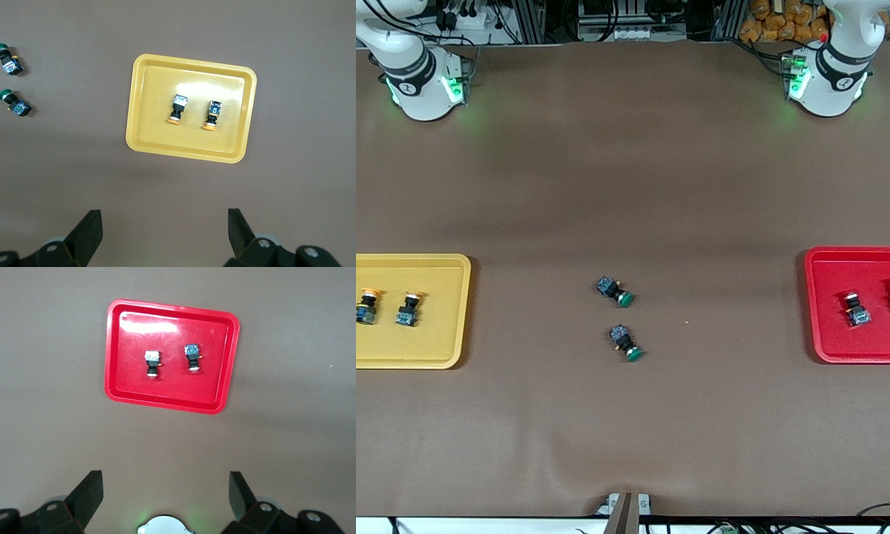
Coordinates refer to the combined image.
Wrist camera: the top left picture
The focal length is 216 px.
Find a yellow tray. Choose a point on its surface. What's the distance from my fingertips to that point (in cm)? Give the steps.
Where the fingertips would meet: at (165, 213), depth ≈ 16.4 cm
Yellow tray: at (150, 110), depth ≈ 61.3 cm
Forward = object depth - fingertip depth = 61.3 - 16.4 = 44.9 cm
Right of the fingertips ≈ -7.1 cm
Down from the fingertips ≈ -12.6 cm
Straight-line distance = √(forward² + right² + down²) = √(44.9² + (-7.1)² + (-12.6)²) = 47.2 cm
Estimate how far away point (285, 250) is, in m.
0.10
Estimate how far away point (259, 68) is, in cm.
59.4
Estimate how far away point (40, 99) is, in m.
0.62
